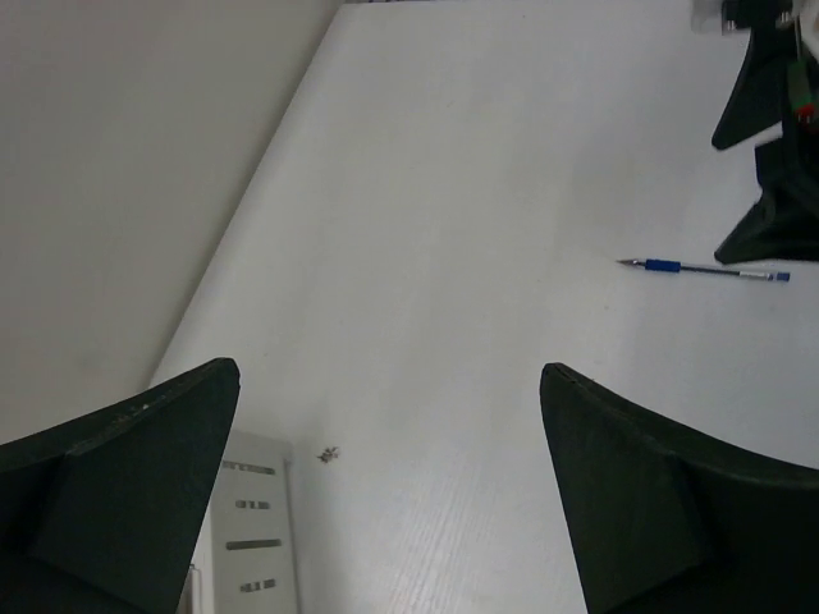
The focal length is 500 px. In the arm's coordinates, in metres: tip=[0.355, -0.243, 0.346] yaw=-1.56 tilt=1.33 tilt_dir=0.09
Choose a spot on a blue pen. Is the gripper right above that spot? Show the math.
Blue pen: pixel (653, 265)
Spot straight below the gripper: (513, 487)
Offset right in the image ≈ 0.144 m
Offset up in the image ≈ 0.188 m
Image right, in the arm's axes = (cos(yaw), sin(yaw)) = (cos(-1.56), sin(-1.56)) = (0.011, -1.000)
Image up, in the arm's axes = (-sin(yaw), cos(yaw)) = (1.000, 0.011)
Move = offset right * image right + offset up * image up = 0.144 * (0.011, -1.000) + 0.188 * (1.000, 0.011) = (0.190, -0.142) m
Target = tip + move = (0.355, -0.243) + (0.190, -0.142) = (0.545, -0.385) m
Distance to move = sqrt(0.190^2 + (-0.142)^2) = 0.237 m
Lined up (within 0.02 m)? 0.237 >= 0.02, so no
